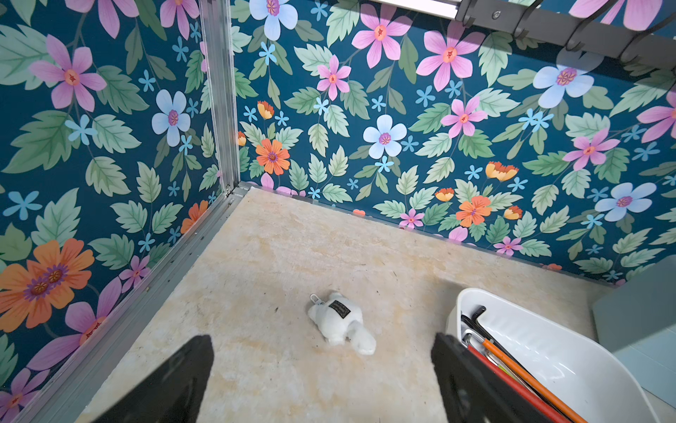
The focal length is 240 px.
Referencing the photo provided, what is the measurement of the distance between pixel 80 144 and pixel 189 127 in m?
0.19

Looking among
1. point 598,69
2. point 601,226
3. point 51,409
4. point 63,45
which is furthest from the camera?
point 601,226

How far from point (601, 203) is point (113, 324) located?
92.6 cm

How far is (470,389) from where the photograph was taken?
7.3 centimetres

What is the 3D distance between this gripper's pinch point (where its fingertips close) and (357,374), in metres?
0.28

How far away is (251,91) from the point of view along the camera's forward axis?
1.648ft

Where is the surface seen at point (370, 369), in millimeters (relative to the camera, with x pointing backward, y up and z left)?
(-334, -209, -58)

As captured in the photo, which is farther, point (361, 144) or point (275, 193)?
point (275, 193)

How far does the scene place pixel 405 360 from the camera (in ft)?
1.15

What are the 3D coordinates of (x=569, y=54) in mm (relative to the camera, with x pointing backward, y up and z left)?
(-376, 236, -384)

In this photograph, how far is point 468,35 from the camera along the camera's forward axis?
1.260 ft

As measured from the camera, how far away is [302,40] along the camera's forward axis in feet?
1.42

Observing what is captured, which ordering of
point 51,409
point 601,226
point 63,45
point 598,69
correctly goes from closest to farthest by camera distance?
point 63,45 → point 51,409 → point 598,69 → point 601,226

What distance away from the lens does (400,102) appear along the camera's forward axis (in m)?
0.46

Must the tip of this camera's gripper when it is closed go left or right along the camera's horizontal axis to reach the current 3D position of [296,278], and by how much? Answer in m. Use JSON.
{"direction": "left", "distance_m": 0.058}

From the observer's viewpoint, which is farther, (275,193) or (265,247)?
(275,193)

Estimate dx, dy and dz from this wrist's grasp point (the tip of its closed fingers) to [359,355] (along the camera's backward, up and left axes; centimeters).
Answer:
(-25.0, -14.6, -4.4)

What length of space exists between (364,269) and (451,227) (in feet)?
0.90

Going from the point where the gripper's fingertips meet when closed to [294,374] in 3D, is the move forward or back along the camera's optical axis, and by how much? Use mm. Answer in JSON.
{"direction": "forward", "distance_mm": 219}

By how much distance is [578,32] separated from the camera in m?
0.33

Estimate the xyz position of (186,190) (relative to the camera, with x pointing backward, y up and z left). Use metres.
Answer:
(-0.482, 0.042, 0.291)

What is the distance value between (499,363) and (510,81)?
0.43 meters

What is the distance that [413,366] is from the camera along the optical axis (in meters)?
0.35

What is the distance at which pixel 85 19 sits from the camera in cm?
25.7

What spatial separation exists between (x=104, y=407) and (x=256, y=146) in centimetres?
47.3

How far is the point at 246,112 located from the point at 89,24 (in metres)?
0.28

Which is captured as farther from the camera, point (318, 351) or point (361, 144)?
point (361, 144)
